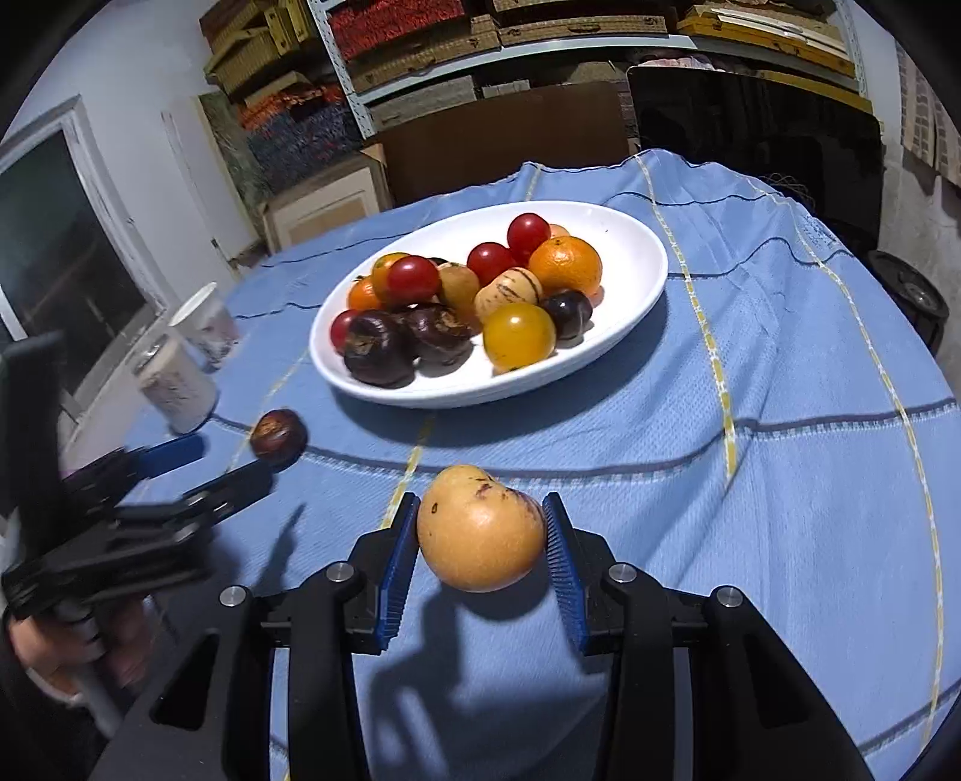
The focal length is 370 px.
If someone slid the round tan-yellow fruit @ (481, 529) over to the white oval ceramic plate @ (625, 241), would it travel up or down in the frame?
up
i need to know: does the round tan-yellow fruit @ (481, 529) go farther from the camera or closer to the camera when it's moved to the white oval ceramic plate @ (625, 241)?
farther
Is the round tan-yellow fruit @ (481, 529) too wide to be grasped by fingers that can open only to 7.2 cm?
No
